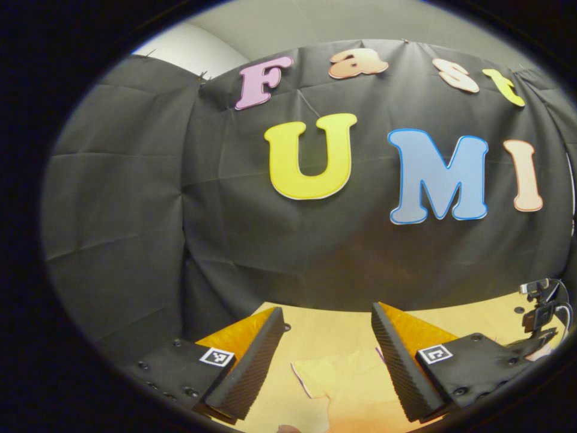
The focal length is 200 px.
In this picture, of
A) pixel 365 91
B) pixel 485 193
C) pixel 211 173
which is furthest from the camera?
pixel 211 173

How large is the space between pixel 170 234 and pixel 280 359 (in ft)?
2.47

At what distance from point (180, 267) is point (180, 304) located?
0.21 meters

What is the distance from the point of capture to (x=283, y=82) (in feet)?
2.04

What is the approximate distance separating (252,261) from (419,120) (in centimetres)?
83.4

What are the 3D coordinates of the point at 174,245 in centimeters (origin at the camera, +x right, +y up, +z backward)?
(-56.3, -15.0, -80.6)

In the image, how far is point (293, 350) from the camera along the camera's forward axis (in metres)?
0.44

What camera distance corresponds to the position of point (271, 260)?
2.260 feet

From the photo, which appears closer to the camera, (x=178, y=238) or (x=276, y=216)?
(x=276, y=216)

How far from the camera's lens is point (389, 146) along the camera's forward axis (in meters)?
0.50

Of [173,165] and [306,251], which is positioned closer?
[306,251]

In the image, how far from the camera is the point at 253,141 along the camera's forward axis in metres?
0.70

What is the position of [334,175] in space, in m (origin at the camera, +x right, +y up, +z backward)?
(0.139, 0.144, -0.569)

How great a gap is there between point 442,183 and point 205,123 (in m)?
1.03

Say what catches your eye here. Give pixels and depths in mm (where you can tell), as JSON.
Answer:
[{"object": "cable", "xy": [569, 311]}, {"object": "shirt", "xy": [344, 376]}, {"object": "table", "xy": [338, 328], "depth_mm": 527}]

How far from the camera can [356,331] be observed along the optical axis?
48.9cm

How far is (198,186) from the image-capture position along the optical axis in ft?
2.61

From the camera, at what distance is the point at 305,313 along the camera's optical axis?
64.2cm
